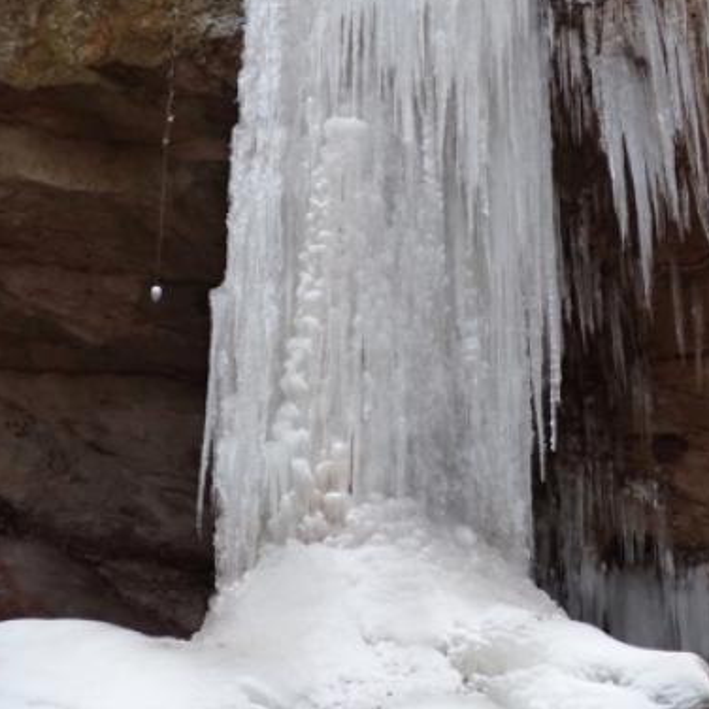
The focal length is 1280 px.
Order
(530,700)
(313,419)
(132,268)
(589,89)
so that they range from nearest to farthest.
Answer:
(530,700) → (313,419) → (589,89) → (132,268)

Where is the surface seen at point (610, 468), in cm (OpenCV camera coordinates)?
(181, 81, 912)

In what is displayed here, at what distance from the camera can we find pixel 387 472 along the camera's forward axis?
5.64 meters

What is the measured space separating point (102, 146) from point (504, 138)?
3.01 m

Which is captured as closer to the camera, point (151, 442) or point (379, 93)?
point (379, 93)

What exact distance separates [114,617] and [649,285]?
4.62 meters

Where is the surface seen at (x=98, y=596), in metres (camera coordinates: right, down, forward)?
(-1.93, 1.83, 9.66)

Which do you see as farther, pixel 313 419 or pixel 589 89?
pixel 589 89

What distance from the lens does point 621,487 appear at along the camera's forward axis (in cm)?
911

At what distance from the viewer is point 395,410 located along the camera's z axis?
575 cm

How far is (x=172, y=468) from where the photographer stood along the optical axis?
10.1 m

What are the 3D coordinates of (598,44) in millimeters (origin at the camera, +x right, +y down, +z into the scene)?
(1446, -1838, 7568)

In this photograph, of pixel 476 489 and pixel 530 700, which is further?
pixel 476 489

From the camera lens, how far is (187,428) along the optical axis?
1004 cm

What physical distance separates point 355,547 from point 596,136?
356cm

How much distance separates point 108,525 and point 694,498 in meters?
4.46

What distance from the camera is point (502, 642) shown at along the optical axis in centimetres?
463

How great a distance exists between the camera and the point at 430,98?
6.38 meters

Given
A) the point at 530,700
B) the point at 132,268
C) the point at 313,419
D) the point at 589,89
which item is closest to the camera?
the point at 530,700

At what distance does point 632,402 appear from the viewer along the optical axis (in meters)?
8.98

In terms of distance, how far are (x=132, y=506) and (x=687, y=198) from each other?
4905mm

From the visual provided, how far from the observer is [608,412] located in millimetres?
9053

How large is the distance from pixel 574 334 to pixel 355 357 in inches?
130
